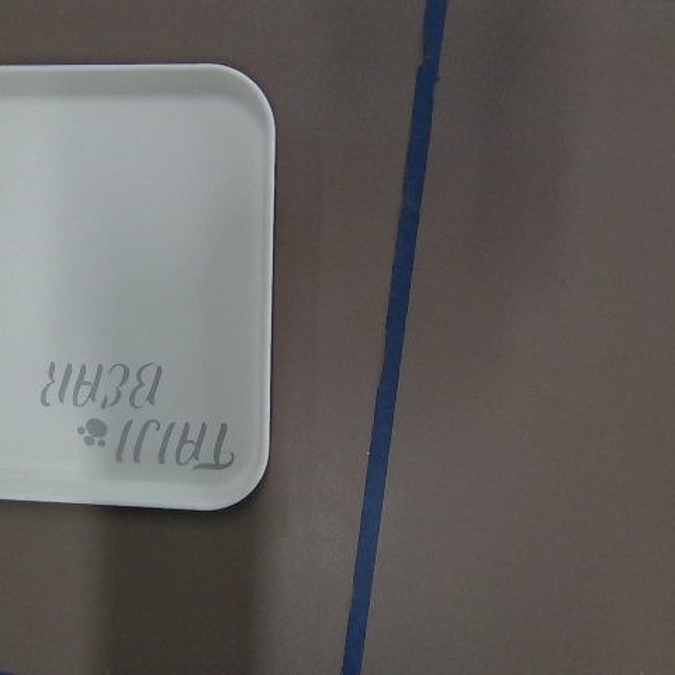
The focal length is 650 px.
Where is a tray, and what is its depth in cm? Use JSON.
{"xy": [56, 228], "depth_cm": 34.3}
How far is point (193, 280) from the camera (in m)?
0.34
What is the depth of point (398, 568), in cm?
34.4
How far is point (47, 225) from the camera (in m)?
0.34
